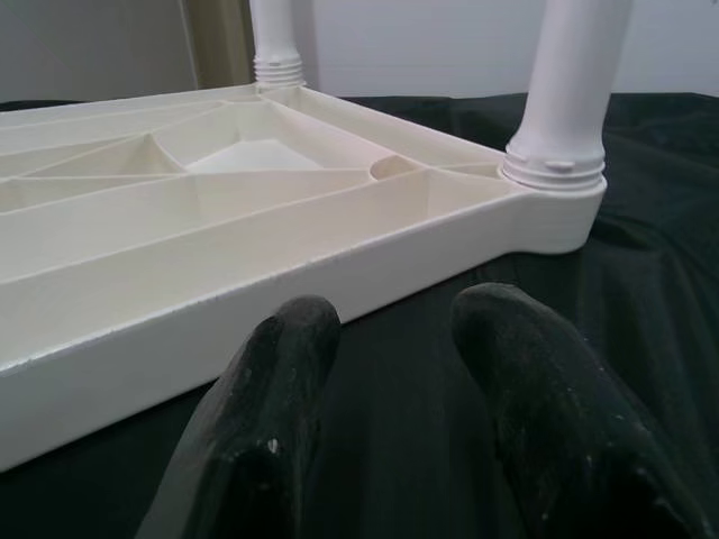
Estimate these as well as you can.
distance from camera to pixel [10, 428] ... 113 mm
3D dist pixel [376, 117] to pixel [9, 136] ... 226 mm
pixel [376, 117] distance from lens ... 293 mm
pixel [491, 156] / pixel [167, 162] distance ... 182 mm
